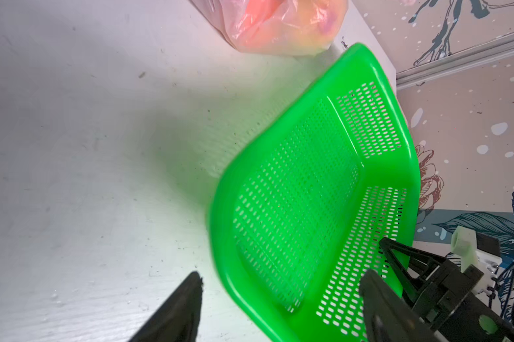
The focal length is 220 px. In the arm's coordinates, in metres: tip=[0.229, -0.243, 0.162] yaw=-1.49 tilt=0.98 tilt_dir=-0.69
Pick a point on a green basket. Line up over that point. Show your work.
Green basket: pixel (318, 190)
Going straight down, the gripper lands at: (155, 237)
Error right in the picture: about 0.225 m
Error up in the picture: about 0.040 m
Picture right, in the arm's axes = (cos(yaw), sin(yaw)) = (cos(-1.49), sin(-1.49)) = (0.081, -0.997)
Picture up, in the arm's axes = (-sin(yaw), cos(yaw)) = (0.997, 0.081)
Move = error right * picture right + error up * picture up = 0.225 * (0.081, -0.997) + 0.040 * (0.997, 0.081) = (0.058, -0.221) m
Target = tip + move = (0.229, -0.243) + (0.058, -0.221) = (0.287, -0.464) m
Distance to move = sqrt(0.058^2 + (-0.221)^2) = 0.228 m
Lined up before the move (within 0.02 m)? 0.228 >= 0.02, so no
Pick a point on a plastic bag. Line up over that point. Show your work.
Plastic bag: pixel (276, 6)
Going straight down, the gripper lands at: (155, 237)
Error right in the picture: about 0.067 m
Error up in the picture: about 0.209 m
Picture right, in the arm's axes = (cos(yaw), sin(yaw)) = (cos(-1.49), sin(-1.49)) = (0.081, -0.997)
Picture up, in the arm's axes = (-sin(yaw), cos(yaw)) = (0.997, 0.081)
Move = error right * picture right + error up * picture up = 0.067 * (0.081, -0.997) + 0.209 * (0.997, 0.081) = (0.214, -0.050) m
Target = tip + move = (0.229, -0.243) + (0.214, -0.050) = (0.443, -0.293) m
Distance to move = sqrt(0.214^2 + (-0.050)^2) = 0.220 m
Lined up before the move (within 0.02 m)? 0.220 >= 0.02, so no
